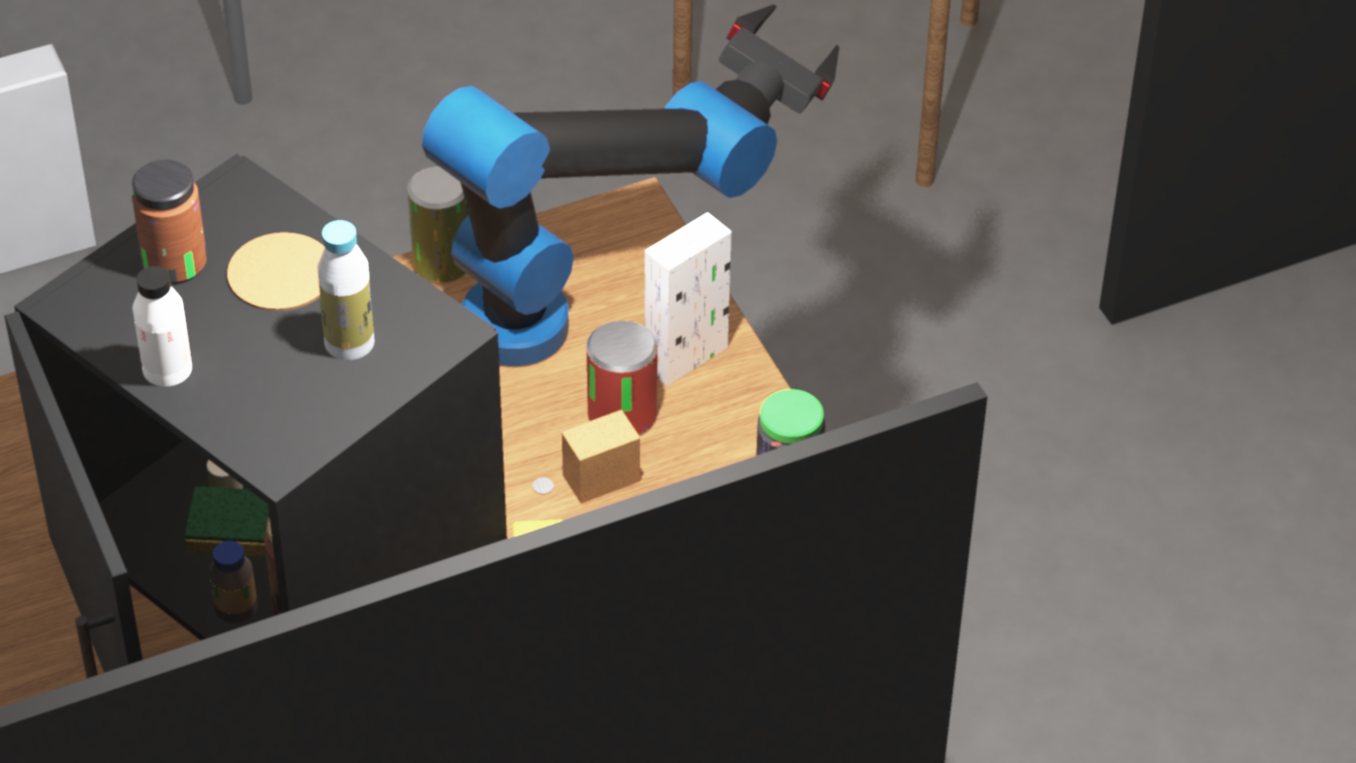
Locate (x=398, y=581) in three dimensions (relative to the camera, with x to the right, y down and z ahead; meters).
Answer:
(-0.245, 0.175, 2.863)

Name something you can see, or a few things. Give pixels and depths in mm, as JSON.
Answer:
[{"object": "sponge", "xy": [226, 520], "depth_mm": 3319}, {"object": "bottle", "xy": [161, 328], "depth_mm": 2994}]

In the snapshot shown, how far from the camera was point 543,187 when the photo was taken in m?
4.946

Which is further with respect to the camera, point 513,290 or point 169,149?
point 169,149

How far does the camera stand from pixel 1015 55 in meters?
5.158

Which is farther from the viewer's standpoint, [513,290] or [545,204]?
[545,204]

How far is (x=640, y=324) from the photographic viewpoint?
3.415m

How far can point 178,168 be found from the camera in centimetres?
308.6

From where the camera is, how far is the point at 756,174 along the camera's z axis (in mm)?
3481

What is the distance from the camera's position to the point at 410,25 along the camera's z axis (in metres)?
5.193

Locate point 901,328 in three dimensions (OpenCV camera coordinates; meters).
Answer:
(0.324, -0.077, 4.753)

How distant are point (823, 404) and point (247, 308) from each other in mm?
1654

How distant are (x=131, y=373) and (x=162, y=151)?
1979 mm

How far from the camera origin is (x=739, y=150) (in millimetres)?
3428

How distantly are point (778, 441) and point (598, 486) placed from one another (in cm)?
20.4

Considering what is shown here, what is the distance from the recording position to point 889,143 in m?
5.018

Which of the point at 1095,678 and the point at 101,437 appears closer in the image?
the point at 101,437

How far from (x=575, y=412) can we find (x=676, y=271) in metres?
0.204
